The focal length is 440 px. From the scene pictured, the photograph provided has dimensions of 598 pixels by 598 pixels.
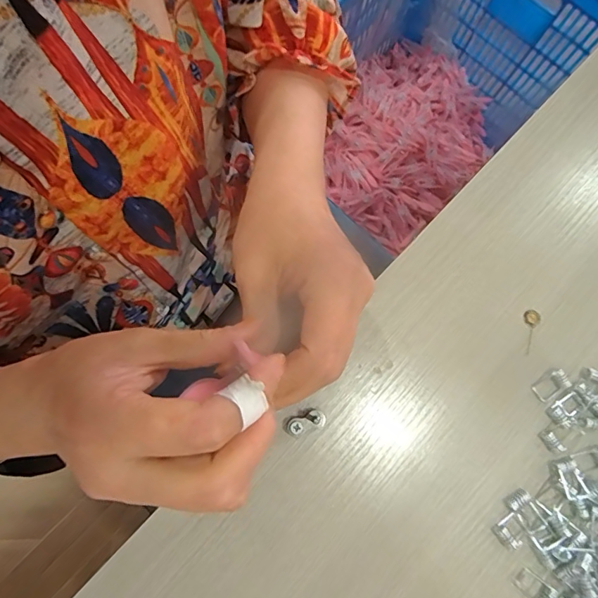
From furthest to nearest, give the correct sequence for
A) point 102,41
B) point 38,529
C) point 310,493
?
point 38,529 > point 310,493 > point 102,41

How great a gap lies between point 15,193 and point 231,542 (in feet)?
0.744

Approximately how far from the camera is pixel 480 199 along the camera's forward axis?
317 mm

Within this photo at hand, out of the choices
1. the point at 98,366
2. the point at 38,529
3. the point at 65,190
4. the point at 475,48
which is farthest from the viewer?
the point at 475,48

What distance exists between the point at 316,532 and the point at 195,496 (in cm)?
14.1

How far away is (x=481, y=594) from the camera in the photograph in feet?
0.882

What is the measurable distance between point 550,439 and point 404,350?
10.7cm

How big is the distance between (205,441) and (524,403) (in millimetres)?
227

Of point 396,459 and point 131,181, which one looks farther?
point 396,459

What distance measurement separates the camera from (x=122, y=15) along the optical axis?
20.2 centimetres

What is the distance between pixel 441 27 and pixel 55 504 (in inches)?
53.63

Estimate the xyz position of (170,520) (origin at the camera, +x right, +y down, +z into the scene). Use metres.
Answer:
(-0.078, 0.134, 0.265)

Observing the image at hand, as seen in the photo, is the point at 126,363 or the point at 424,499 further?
the point at 424,499

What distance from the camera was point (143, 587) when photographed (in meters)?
0.259

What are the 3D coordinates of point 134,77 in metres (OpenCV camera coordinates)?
(-0.082, -0.111, 0.221)

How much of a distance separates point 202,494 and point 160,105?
19.6 centimetres

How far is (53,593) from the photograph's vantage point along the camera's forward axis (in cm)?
88.5

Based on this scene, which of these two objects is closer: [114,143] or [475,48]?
[114,143]

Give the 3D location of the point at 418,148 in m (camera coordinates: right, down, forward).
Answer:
(0.251, -0.318, 0.927)

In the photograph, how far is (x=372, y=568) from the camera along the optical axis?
0.268 meters

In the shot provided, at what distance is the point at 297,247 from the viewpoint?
0.208m

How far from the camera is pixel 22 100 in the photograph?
191 mm

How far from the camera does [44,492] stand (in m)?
0.926
